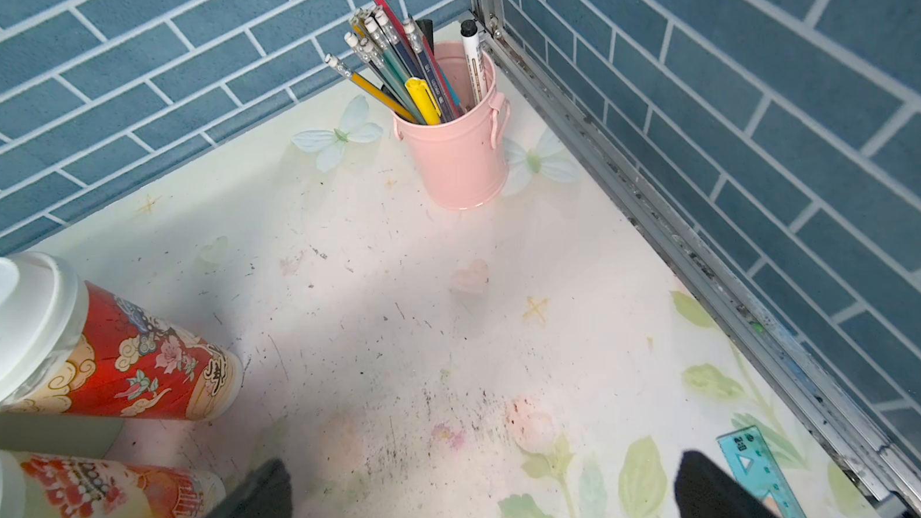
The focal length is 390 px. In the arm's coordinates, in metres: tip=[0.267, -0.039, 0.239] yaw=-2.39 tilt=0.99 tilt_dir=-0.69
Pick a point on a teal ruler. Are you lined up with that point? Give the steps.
Teal ruler: at (756, 471)
Spot straight below the gripper: (533, 480)
Gap right in the picture ≈ 0.158 m
Gap up in the picture ≈ 0.007 m
Picture right, in the arm's axes = (cos(yaw), sin(yaw)) = (cos(-2.39), sin(-2.39)) = (-0.731, -0.683)
Picture up, in the arm's axes = (-sin(yaw), cos(yaw)) = (0.683, -0.731)
Move = gap right · picture right + gap up · picture up = 0.158 · (-0.731, -0.683) + 0.007 · (0.683, -0.731) = (-0.111, -0.113) m
Target = tip + move = (0.267, -0.039) + (-0.111, -0.113) = (0.156, -0.152) m
Length of the move = √((-0.111)² + (-0.113)²) = 0.158 m
Lined up (within 0.02 m)? 0.158 ≥ 0.02, so no
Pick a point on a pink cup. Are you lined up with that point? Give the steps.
Pink cup: at (458, 151)
Spot straight below the gripper: (533, 480)
Gap right in the picture ≈ -0.045 m
Gap up in the picture ≈ 0.234 m
Picture right, in the arm's axes = (cos(yaw), sin(yaw)) = (cos(-2.39), sin(-2.39)) = (-0.731, -0.683)
Picture up, in the arm's axes = (-sin(yaw), cos(yaw)) = (0.683, -0.731)
Move = gap right · picture right + gap up · picture up = -0.045 · (-0.731, -0.683) + 0.234 · (0.683, -0.731) = (0.193, -0.140) m
Target = tip + move = (0.267, -0.039) + (0.193, -0.140) = (0.460, -0.179) m
Length of the move = √(0.193² + (-0.140)²) = 0.238 m
Lined up (within 0.02 m)? 0.238 ≥ 0.02, so no
